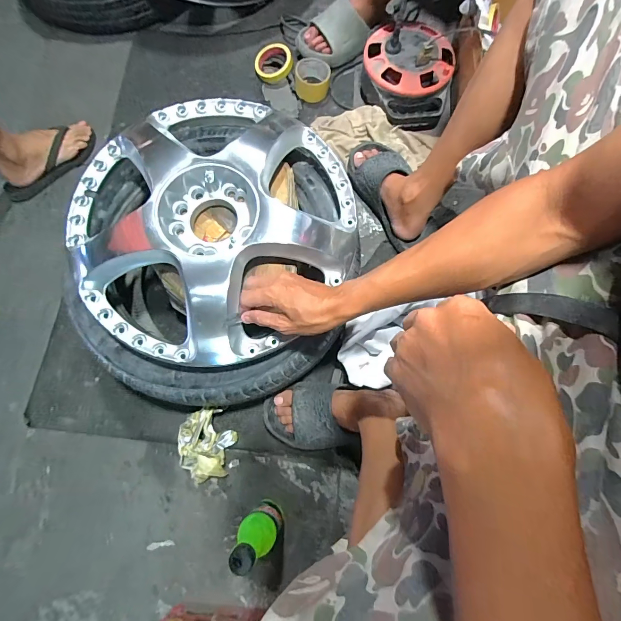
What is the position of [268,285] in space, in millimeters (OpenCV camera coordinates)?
(-55, -33, 459)

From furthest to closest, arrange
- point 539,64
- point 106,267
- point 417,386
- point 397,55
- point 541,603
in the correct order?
point 397,55, point 106,267, point 539,64, point 417,386, point 541,603

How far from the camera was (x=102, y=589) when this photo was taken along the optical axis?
600 mm

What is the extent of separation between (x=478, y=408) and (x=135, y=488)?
0.682m

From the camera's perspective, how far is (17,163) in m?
0.763

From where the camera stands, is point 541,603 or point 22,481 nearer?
point 541,603

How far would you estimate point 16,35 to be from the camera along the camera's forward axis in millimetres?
1080

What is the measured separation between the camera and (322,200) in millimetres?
606

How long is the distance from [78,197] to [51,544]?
593 millimetres

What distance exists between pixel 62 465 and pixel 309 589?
24.51 inches

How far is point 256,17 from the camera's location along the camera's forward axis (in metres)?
0.937

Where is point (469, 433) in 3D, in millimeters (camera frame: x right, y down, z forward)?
(70, 54, 155)

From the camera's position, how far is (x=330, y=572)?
25.0 centimetres

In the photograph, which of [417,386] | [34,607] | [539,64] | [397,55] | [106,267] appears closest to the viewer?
[417,386]

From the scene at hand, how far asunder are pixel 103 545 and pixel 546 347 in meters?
0.744

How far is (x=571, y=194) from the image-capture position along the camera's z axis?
27.9 cm

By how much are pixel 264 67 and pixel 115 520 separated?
3.533 feet

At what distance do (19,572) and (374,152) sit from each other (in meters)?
1.022

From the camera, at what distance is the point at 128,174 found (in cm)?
65.2

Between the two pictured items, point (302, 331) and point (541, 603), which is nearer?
point (541, 603)

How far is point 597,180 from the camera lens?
0.258 meters

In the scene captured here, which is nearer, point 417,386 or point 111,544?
point 417,386

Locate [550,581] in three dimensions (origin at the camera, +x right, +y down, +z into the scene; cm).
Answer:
(9.1, 10.2, 13.2)
